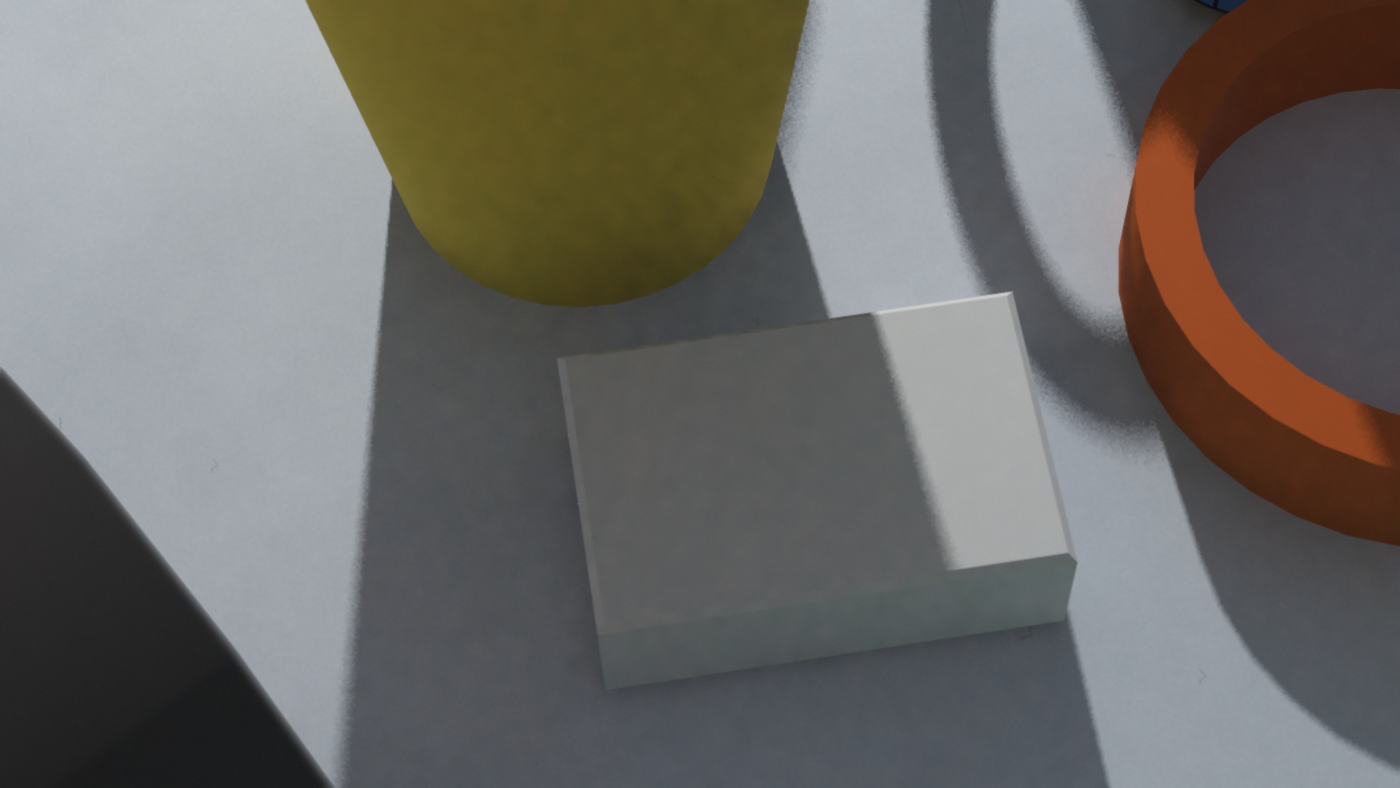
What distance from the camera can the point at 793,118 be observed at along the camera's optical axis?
459 millimetres

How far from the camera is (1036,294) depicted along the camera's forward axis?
442 millimetres

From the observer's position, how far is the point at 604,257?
0.426 meters

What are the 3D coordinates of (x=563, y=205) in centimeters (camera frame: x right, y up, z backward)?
(-2.0, 2.8, -40.7)

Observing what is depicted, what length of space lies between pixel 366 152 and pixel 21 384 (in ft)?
0.224

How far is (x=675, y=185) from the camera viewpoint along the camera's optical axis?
16.15 inches

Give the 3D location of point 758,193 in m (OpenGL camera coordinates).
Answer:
(0.010, 0.033, -0.447)

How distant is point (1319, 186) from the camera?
450 mm

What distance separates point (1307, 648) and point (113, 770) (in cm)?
25.0

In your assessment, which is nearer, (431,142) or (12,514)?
(12,514)

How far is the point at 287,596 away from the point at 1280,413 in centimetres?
15.2

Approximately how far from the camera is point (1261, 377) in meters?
0.407

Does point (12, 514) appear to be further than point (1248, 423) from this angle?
No

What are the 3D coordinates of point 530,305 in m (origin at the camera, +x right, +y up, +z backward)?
(-0.027, 0.014, -0.444)

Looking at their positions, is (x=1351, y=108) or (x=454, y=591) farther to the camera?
(x=1351, y=108)

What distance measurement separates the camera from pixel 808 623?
1.312 feet

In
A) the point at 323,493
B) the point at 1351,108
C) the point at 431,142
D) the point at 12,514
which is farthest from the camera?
the point at 1351,108

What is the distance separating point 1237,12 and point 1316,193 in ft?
0.112

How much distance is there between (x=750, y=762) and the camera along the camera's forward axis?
40.5cm

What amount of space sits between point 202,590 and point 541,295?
7.1cm

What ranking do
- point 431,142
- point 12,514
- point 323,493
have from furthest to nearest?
point 323,493
point 431,142
point 12,514

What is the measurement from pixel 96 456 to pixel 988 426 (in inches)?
5.53

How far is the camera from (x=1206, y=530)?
0.422 m
